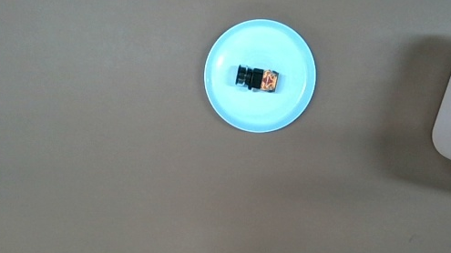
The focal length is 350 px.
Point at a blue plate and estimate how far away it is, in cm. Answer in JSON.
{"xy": [255, 44], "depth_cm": 58.5}
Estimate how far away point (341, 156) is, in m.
0.63
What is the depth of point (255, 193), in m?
0.64
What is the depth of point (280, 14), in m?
0.59
